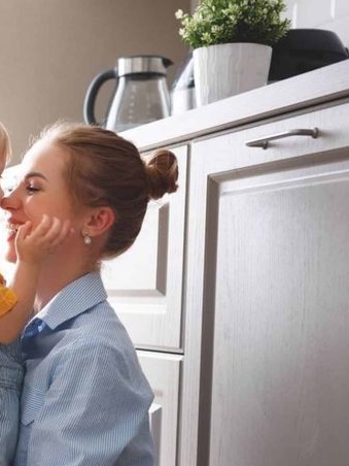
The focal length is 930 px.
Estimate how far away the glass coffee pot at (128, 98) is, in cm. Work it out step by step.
Opposite edges: (84, 98), (170, 98)
Real size ≈ 21.0 cm
Size in pixels = 170 - 84 = 86 px
Distance from the camera = focal length · real size / size in pixels = 930 · 21.0 / 86 = 227.1 cm
